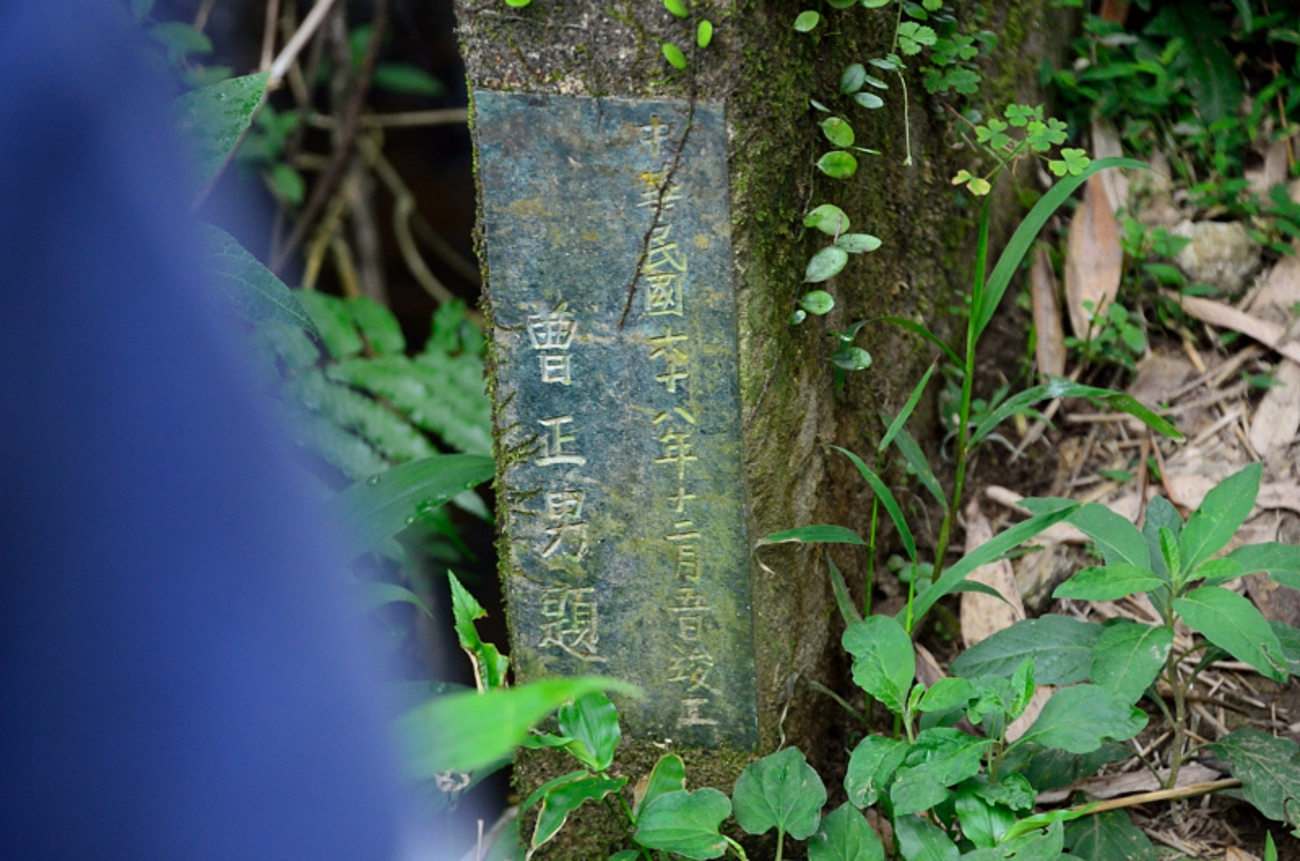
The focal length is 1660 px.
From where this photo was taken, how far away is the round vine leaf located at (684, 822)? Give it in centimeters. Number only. 118.5
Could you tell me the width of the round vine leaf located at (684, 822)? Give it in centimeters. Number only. 4.8
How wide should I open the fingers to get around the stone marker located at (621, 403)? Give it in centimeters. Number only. 18.3
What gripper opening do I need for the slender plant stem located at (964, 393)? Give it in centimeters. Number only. 0.5
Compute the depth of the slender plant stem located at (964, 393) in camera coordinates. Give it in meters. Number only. 1.333
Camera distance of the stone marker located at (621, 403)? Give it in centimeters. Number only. 126.3
